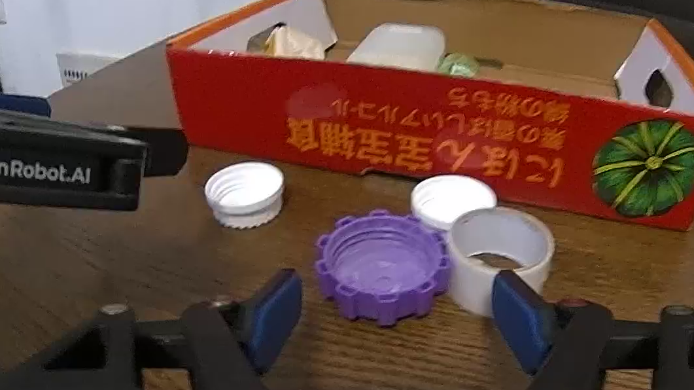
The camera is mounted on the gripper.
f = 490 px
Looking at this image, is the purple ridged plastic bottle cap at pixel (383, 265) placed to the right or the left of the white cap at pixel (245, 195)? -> Right
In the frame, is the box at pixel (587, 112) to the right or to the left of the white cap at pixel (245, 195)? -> Right
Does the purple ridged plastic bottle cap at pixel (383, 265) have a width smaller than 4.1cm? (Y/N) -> N
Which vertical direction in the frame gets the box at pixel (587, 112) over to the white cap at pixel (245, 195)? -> Down
